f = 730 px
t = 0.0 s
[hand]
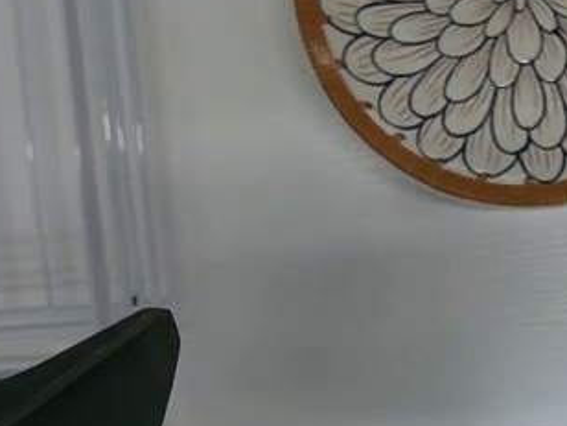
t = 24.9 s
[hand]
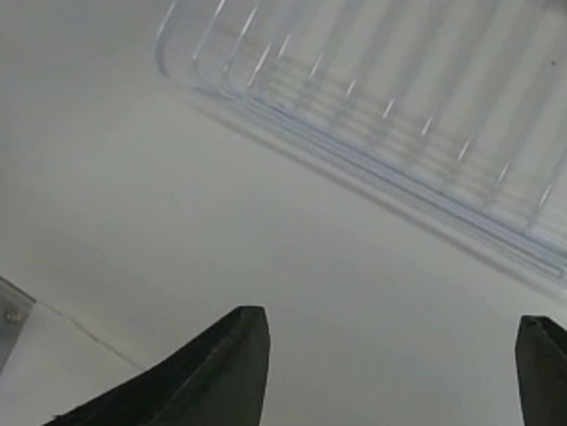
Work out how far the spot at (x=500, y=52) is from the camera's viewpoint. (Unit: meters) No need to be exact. 0.48
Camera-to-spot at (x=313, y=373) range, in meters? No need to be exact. 0.50
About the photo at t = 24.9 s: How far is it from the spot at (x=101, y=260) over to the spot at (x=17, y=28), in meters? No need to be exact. 0.21
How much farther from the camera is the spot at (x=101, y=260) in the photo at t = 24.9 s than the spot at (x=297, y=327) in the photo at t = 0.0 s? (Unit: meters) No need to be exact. 0.22
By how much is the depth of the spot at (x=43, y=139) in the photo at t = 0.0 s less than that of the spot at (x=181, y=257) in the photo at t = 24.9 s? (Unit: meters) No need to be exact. 0.17
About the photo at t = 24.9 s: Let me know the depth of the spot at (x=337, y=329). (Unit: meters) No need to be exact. 0.50
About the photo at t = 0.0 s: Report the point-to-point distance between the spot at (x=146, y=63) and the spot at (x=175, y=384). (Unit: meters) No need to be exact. 0.16
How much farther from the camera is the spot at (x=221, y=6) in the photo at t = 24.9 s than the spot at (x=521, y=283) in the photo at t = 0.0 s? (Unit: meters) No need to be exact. 0.23
